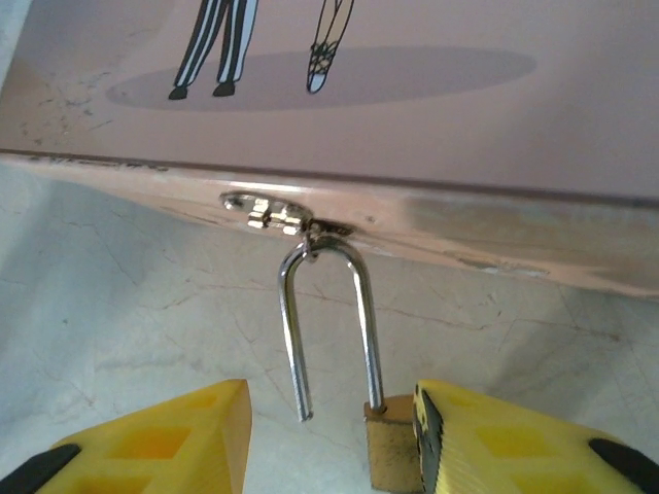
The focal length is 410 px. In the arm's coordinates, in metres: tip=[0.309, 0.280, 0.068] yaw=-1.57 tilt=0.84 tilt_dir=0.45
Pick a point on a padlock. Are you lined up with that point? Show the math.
Padlock: at (389, 429)
Going straight down, the gripper lands at: (374, 392)
Gap right in the picture ~ 0.004 m
Gap up in the picture ~ -0.010 m
Picture right, in the arm's axes = (cos(yaw), sin(yaw)) = (cos(-1.57), sin(-1.57)) = (0.001, -1.000)
Picture up, in the arm's axes = (-sin(yaw), cos(yaw)) = (1.000, 0.001)
Move = gap right * picture right + gap up * picture up = 0.004 * (0.001, -1.000) + (-0.010) * (1.000, 0.001) = (-0.010, -0.004) m
Target = tip + move = (0.309, 0.280) + (-0.010, -0.004) = (0.299, 0.276) m
Distance to move = sqrt((-0.010)**2 + (-0.004)**2) = 0.011 m
Lined up (within 0.02 m)? 0.011 < 0.02, so yes
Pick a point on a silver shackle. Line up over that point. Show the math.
Silver shackle: at (312, 247)
Going straight down, the gripper lands at: (374, 392)
Gap right in the picture ~ -0.004 m
Gap up in the picture ~ 0.036 m
Picture right, in the arm's axes = (cos(yaw), sin(yaw)) = (cos(-1.57), sin(-1.57)) = (0.001, -1.000)
Picture up, in the arm's axes = (-sin(yaw), cos(yaw)) = (1.000, 0.001)
Move = gap right * picture right + gap up * picture up = -0.004 * (0.001, -1.000) + 0.036 * (1.000, 0.001) = (0.036, 0.004) m
Target = tip + move = (0.309, 0.280) + (0.036, 0.004) = (0.345, 0.284) m
Distance to move = sqrt(0.036**2 + 0.004**2) = 0.036 m
Lined up before moving (within 0.02 m)? 0.036 >= 0.02, so no
